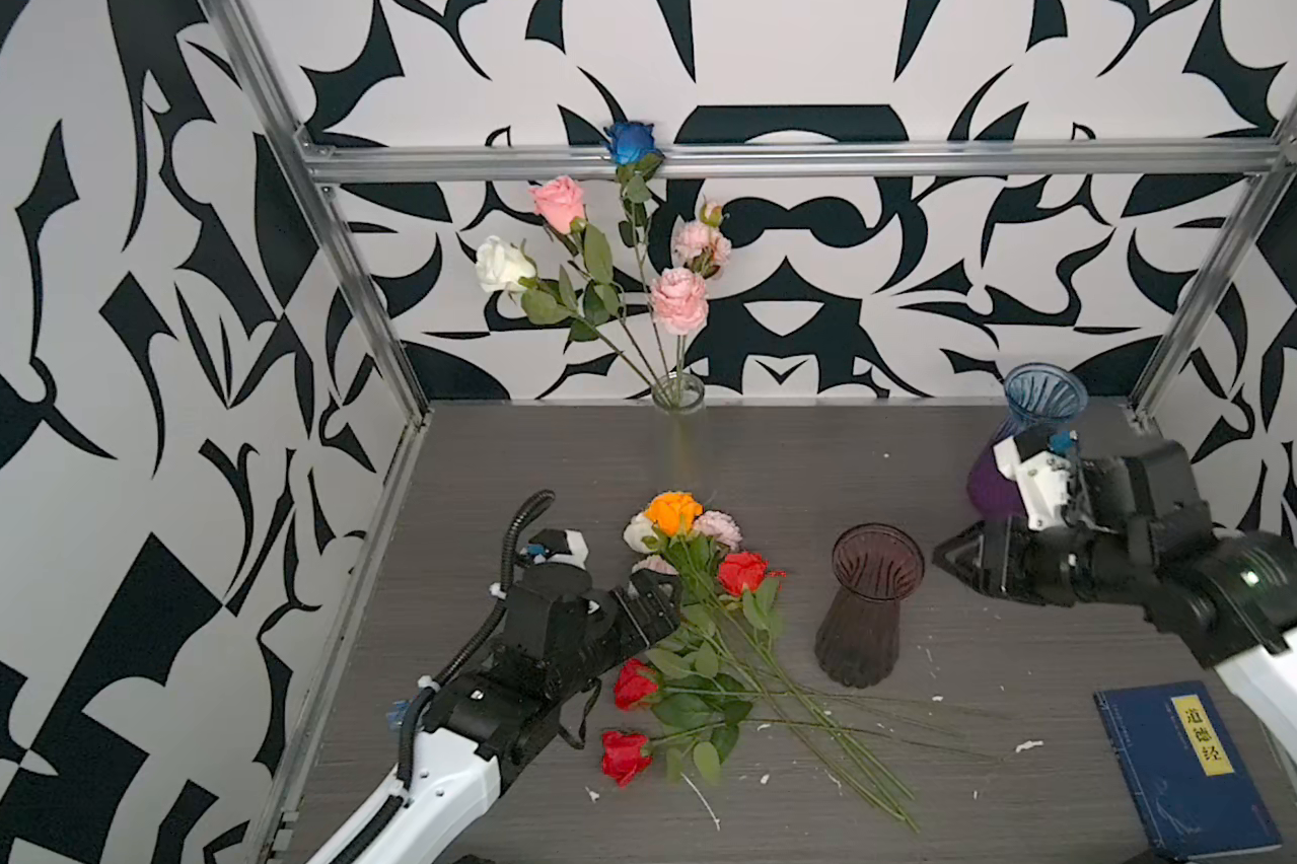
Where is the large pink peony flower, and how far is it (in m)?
(678, 296), 0.881 m
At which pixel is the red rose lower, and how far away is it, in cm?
(624, 754), 83.8 cm
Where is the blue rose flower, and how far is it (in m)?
(634, 145), 0.882 m
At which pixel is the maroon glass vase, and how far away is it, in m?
(875, 566), 0.844 m
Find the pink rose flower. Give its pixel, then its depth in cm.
(563, 201), 84.2 cm
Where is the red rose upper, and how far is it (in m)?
(741, 573), 0.978 m
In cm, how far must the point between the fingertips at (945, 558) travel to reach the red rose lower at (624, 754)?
41.2
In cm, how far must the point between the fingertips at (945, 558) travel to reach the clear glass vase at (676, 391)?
44.3
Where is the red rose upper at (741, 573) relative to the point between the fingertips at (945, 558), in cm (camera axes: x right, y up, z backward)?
-19.0, -4.6, -27.2
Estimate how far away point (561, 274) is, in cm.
82.0
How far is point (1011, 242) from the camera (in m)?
1.08
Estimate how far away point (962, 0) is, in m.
0.83
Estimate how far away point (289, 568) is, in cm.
96.0
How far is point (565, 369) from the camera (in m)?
1.24
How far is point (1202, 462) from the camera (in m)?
1.16
